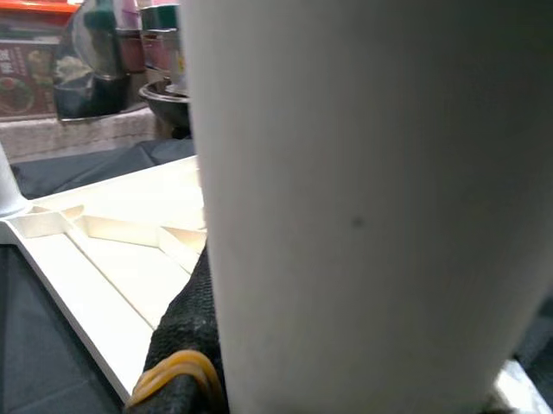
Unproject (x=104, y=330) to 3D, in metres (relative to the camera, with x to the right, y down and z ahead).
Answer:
(-0.138, 0.102, 0.279)

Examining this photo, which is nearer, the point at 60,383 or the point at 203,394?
the point at 203,394

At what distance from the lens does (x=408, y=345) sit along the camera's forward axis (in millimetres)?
53

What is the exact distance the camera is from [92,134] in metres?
1.037

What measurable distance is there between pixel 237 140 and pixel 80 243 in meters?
0.407

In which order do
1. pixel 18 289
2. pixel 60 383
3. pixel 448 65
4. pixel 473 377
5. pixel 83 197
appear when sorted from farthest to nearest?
pixel 83 197
pixel 18 289
pixel 60 383
pixel 473 377
pixel 448 65

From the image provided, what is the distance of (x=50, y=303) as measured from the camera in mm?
356

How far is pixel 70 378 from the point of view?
28.3 centimetres

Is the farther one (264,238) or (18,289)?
(18,289)

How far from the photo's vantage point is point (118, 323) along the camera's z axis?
28.7 cm

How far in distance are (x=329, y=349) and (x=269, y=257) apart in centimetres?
1.8

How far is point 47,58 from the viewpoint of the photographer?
0.934 m

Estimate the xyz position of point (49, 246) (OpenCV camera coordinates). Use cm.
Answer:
(-24.9, 4.7, 38.2)

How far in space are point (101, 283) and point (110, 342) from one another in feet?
0.263

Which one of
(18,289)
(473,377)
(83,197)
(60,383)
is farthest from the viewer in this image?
(83,197)

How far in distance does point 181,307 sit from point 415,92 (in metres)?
0.057

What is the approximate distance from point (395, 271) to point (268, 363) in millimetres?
29

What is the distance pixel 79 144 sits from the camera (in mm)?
1026

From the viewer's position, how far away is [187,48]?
0.050m

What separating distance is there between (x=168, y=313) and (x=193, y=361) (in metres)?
0.011

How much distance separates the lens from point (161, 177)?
1.827ft

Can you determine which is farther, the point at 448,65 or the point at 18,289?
the point at 18,289

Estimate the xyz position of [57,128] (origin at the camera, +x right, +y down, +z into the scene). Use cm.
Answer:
(-61.7, -21.2, 97.7)
